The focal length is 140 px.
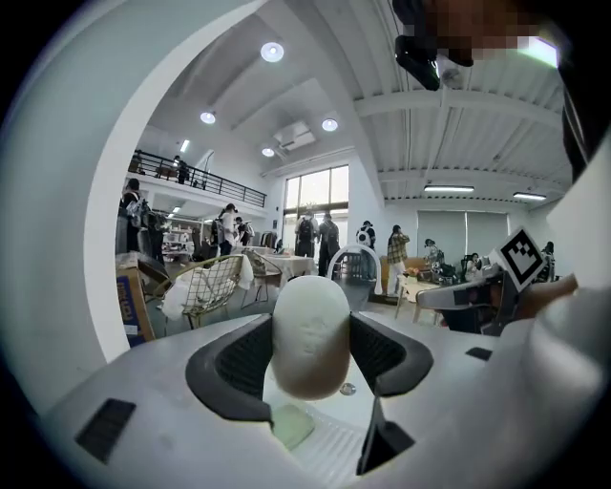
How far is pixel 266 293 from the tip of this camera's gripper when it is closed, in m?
2.011

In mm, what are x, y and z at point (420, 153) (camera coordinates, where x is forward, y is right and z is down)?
(1917, 2001, -1609)

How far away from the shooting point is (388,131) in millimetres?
1640

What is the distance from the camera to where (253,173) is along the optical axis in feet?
19.978

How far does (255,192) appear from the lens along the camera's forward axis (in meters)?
6.359

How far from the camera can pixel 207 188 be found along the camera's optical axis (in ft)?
15.275

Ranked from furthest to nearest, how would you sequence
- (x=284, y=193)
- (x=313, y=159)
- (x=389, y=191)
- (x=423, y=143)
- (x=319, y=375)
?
(x=284, y=193)
(x=313, y=159)
(x=389, y=191)
(x=423, y=143)
(x=319, y=375)

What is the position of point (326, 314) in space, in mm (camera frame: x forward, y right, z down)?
(86, 12, 45)

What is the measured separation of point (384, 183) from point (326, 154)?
110.46 inches

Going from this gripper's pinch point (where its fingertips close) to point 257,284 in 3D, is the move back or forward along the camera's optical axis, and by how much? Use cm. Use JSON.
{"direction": "forward", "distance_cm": 170.3}

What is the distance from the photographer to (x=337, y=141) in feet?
15.505

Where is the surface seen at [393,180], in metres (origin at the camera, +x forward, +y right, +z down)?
(2.714, 1.868, -1.367)

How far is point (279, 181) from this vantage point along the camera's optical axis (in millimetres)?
6697

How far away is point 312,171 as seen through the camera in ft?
20.138

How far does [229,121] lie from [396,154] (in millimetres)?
6090

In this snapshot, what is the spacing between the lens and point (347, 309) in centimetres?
9.2

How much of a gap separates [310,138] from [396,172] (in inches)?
147.90

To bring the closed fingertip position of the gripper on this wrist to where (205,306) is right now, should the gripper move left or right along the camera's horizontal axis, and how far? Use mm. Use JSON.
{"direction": "left", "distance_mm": 496}

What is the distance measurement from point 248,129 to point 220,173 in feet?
7.049

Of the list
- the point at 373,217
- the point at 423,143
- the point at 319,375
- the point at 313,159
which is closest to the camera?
the point at 319,375

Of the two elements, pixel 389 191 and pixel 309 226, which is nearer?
pixel 309 226

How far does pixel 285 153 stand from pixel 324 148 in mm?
1844

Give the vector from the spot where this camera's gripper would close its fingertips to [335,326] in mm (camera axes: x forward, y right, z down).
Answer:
(-25, 10, 0)

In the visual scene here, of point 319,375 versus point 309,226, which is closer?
point 319,375

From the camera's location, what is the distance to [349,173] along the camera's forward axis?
5.057 meters

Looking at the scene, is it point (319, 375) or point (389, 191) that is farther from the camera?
point (389, 191)

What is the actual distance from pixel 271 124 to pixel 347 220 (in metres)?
4.766
